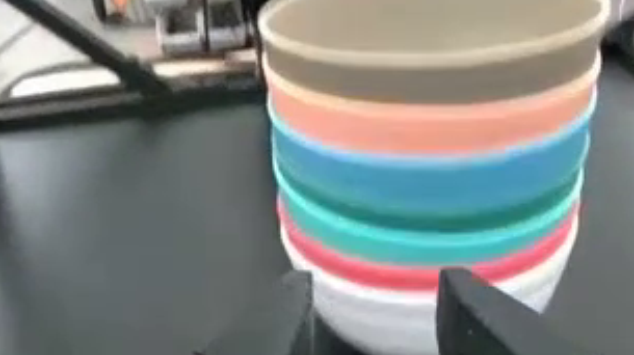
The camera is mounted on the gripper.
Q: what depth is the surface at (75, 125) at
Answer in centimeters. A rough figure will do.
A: 77 centimeters.
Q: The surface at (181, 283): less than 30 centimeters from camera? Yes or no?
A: No.
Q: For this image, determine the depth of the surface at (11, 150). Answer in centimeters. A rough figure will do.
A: 71 centimeters.
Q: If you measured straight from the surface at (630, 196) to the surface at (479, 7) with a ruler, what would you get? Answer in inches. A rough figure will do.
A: 9 inches.
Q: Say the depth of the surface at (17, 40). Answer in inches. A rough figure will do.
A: 172 inches.
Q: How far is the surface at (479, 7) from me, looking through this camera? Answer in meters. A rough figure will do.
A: 0.36 meters.
